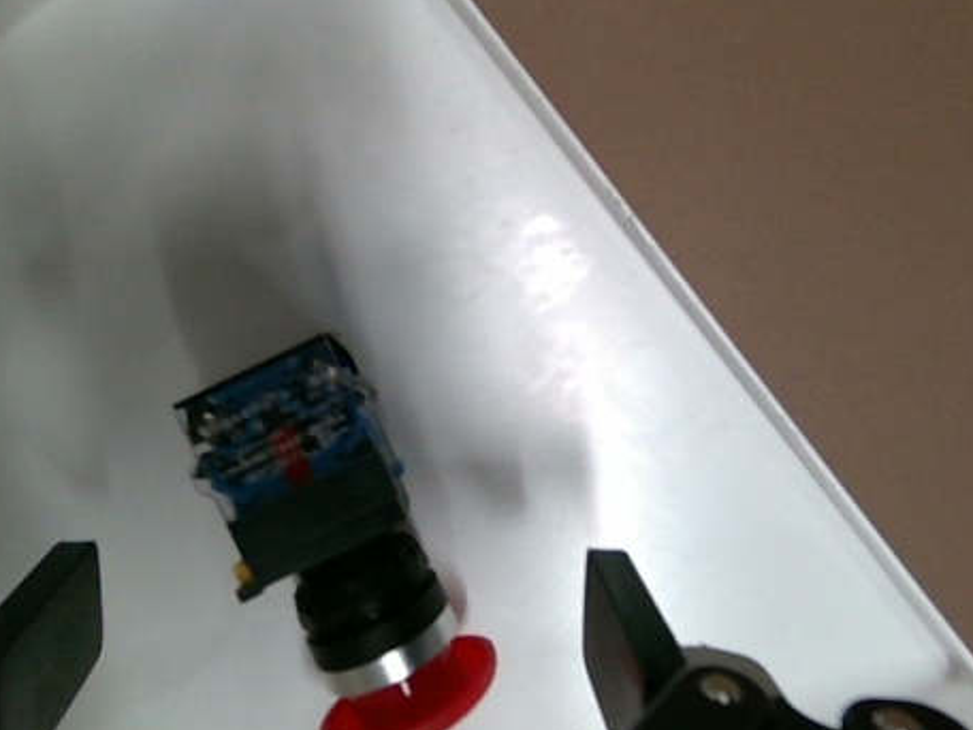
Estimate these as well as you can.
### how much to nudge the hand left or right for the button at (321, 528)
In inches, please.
left 0.2

